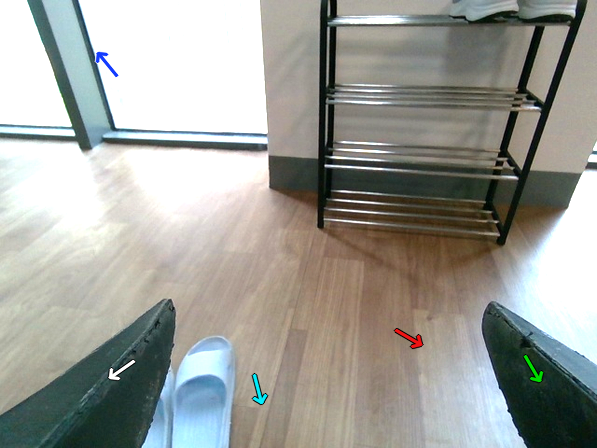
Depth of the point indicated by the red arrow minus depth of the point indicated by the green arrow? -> 633 millimeters.
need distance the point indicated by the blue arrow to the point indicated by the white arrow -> 1905 millimeters.
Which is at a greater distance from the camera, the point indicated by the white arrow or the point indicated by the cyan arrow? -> The point indicated by the cyan arrow.
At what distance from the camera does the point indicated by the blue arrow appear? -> 1594 millimeters.
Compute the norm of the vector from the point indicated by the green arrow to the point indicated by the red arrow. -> 686 millimeters.
